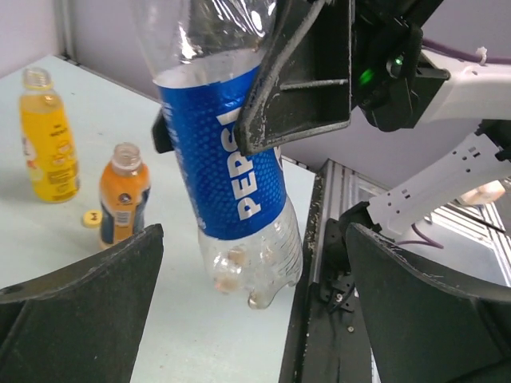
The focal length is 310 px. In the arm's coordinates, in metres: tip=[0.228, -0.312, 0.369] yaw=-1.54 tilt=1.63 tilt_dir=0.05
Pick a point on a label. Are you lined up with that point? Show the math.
Label: pixel (236, 191)
Where the gripper would land if lowered vertically: (248, 242)
Error right in the picture ≈ -0.013 m
Error up in the picture ≈ 0.008 m
Picture right, in the arm's axes = (cos(yaw), sin(yaw)) = (cos(-1.54), sin(-1.54)) = (0.031, -1.000)
Picture up, in the arm's axes = (-sin(yaw), cos(yaw)) = (1.000, 0.031)
Move = error right × picture right + error up × picture up = -0.013 × (0.031, -1.000) + 0.008 × (1.000, 0.031) = (0.008, 0.013) m
Target = tip + move = (0.228, -0.312) + (0.008, 0.013) = (0.236, -0.299) m
Distance to move = √(0.008² + 0.013²) = 0.015 m
Lined up (within 0.02 m)? 0.015 < 0.02, so yes
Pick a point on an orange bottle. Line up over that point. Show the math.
Orange bottle: pixel (124, 185)
Where the gripper would land if lowered vertically: (248, 242)
Error right in the picture ≈ -0.100 m
Error up in the picture ≈ 0.163 m
Picture right, in the arm's axes = (cos(yaw), sin(yaw)) = (cos(-1.54), sin(-1.54)) = (0.031, -1.000)
Picture up, in the arm's axes = (-sin(yaw), cos(yaw)) = (1.000, 0.031)
Move = error right × picture right + error up × picture up = -0.100 × (0.031, -1.000) + 0.163 × (1.000, 0.031) = (0.160, 0.105) m
Target = tip + move = (0.228, -0.312) + (0.160, 0.105) = (0.388, -0.207) m
Distance to move = √(0.160² + 0.105²) = 0.191 m
Lined up to begin with (within 0.02 m)? 0.191 ≥ 0.02, so no
